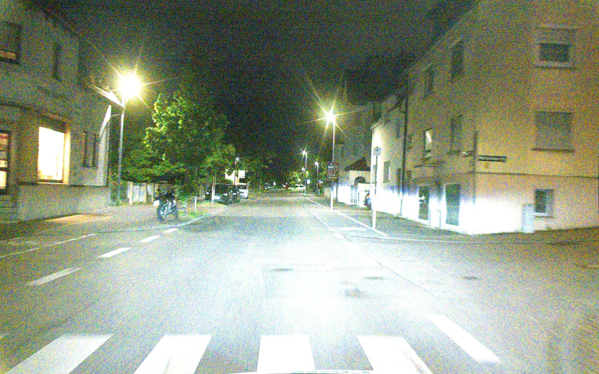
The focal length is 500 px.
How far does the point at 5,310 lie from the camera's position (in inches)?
240

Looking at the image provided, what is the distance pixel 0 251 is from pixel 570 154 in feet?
55.0

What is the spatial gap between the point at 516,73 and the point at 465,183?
3830mm

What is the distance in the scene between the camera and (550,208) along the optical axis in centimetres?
1705

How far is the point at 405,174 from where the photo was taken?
1009 inches

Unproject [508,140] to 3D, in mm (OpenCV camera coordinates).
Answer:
(6779, -1385, 16713)

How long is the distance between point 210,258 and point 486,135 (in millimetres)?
10472

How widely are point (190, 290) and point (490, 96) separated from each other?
12894 millimetres

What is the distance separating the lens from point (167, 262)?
9.96 meters

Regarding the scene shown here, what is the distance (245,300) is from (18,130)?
14.1m

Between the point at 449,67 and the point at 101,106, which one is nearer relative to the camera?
the point at 449,67

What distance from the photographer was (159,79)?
118 ft

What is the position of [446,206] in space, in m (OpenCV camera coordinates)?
(5.45, 0.84, 19.35)

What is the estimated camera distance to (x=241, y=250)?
39.3ft

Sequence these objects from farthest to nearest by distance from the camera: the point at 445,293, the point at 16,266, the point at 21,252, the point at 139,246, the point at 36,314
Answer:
the point at 139,246 → the point at 21,252 → the point at 16,266 → the point at 445,293 → the point at 36,314

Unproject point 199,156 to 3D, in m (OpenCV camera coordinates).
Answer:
(-5.06, -1.26, 24.36)

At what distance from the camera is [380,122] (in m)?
32.1

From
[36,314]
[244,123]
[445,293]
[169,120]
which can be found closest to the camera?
[36,314]

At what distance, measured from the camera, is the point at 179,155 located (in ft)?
75.3

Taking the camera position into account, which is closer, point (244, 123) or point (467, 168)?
point (467, 168)

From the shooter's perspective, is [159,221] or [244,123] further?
[244,123]

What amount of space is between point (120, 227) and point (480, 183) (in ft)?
39.8

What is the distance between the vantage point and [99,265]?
9.48m
